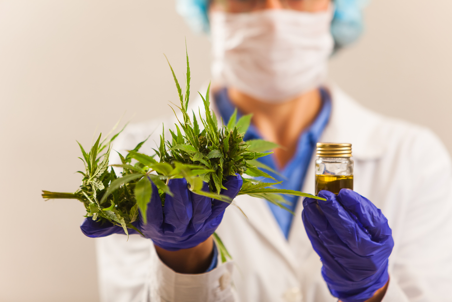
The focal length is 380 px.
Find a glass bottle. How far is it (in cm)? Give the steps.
Position in the image: (333, 167)
Edge pixels: (332, 192), (335, 143)
Apparent size = √((335 - 332)² + (192 - 143)²) = 49 px
True size ≈ 4.5 cm
Depth = focal length × true size / apparent size = 380 × 4.5 / 49 = 34.9 cm
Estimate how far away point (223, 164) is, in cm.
30.1
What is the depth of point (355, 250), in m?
0.352
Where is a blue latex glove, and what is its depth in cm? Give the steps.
Position in the image: (176, 216)
Edge pixels: (87, 235), (238, 190)
Apparent size = √((238 - 87)² + (235 - 190)²) = 158 px
True size ≈ 13.0 cm
Depth = focal length × true size / apparent size = 380 × 13.0 / 158 = 31.3 cm
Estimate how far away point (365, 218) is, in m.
0.351
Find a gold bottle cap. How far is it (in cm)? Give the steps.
Position in the image: (333, 150)
Edge pixels: (317, 149), (351, 150)
Apparent size = √((351 - 317)² + (150 - 149)²) = 34 px
True size ≈ 3.0 cm
Depth = focal length × true size / apparent size = 380 × 3.0 / 34 = 33.5 cm
